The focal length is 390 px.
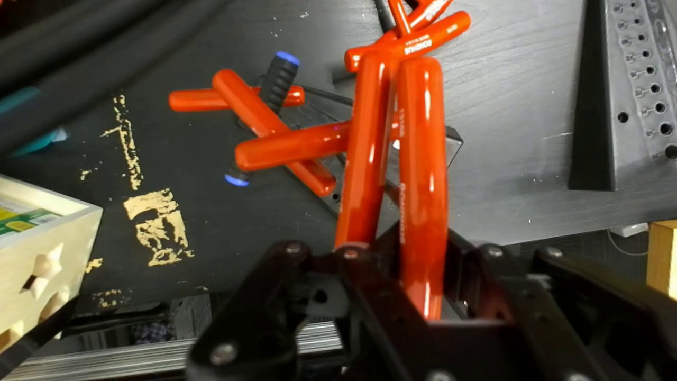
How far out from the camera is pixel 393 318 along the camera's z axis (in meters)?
0.09

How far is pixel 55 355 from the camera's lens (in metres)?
0.38

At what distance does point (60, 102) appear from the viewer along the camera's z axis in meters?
0.37

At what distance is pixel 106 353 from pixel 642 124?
0.57m

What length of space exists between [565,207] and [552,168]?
4.7 cm

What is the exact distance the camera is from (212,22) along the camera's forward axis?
36.7 cm

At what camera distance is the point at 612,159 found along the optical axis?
0.38m

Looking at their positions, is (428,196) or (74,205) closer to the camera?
(428,196)

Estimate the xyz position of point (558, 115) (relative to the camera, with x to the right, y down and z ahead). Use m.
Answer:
(0.229, -0.080, 0.410)

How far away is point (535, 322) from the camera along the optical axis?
87 millimetres

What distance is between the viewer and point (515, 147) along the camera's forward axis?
412 millimetres

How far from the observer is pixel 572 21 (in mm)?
393

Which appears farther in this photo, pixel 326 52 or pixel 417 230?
pixel 326 52

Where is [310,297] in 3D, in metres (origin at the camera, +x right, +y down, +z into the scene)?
(-0.008, 0.028, 0.103)

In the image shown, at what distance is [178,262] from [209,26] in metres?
0.24

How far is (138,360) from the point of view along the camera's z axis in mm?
375

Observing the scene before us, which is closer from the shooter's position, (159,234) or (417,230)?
(417,230)

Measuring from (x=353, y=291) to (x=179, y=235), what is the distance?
33.5 centimetres

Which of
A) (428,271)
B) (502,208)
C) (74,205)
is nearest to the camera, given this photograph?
(428,271)

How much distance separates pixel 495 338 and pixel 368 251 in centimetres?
5.0

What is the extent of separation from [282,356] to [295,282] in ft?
0.09

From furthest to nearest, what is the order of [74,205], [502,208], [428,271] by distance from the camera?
[502,208]
[74,205]
[428,271]

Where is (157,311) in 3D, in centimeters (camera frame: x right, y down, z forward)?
(-19.3, 12.7, 40.8)
